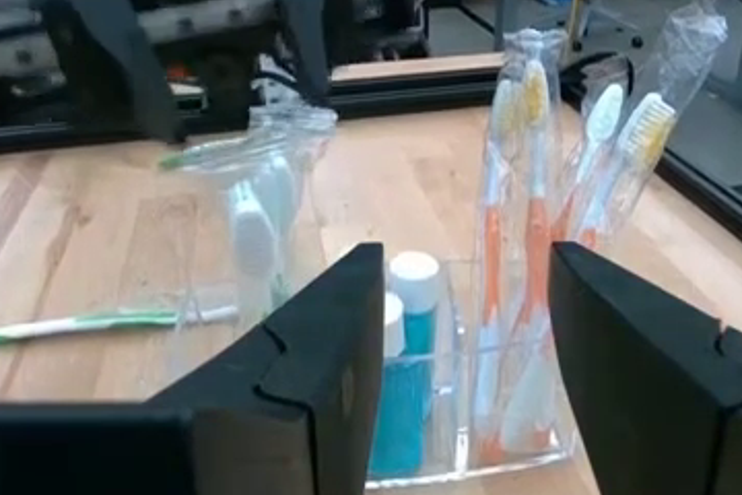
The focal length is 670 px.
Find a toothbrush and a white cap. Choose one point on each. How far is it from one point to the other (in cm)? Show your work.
Toothbrush: pixel (606, 116), depth ~ 32.8 cm
White cap: pixel (413, 267), depth ~ 30.6 cm
Gap across the image ~ 11.8 cm
Depth gap = 32.8 - 30.6 = 2.2 cm
Straight-line distance = sqrt(gap across the image**2 + depth gap**2) = sqrt(11.8**2 + 2.2**2) = 12.0 cm
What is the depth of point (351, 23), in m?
0.290
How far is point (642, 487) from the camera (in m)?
0.074
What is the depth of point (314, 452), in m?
0.060
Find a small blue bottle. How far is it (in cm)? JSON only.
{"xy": [400, 419], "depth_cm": 29.5}
